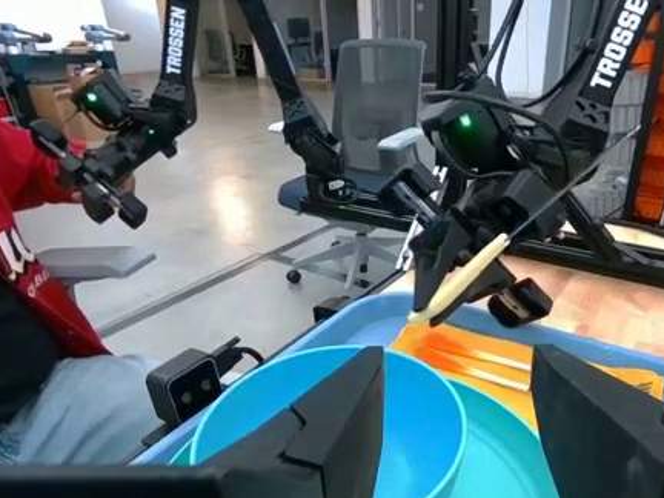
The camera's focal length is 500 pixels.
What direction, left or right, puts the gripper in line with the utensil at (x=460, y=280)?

Right.

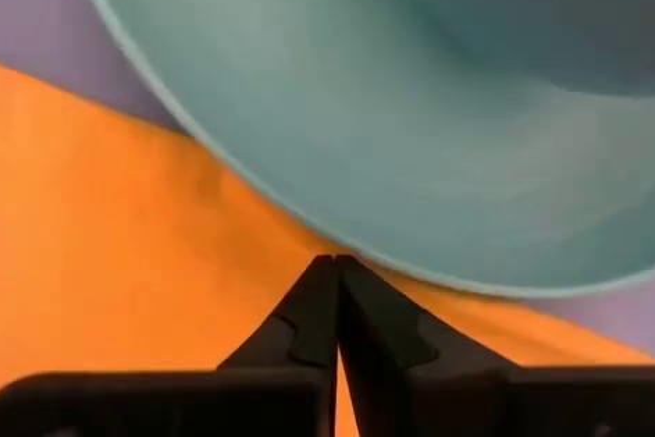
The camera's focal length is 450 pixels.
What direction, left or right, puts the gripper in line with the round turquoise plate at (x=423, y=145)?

Right.

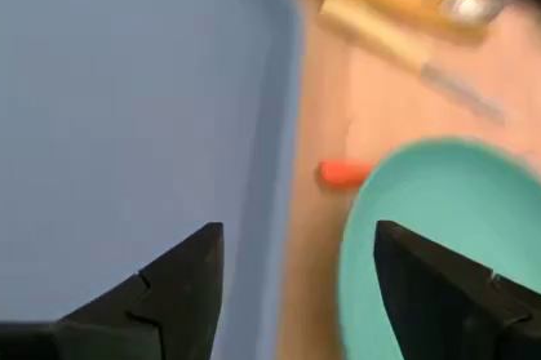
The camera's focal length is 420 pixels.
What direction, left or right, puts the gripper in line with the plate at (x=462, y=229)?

Right.

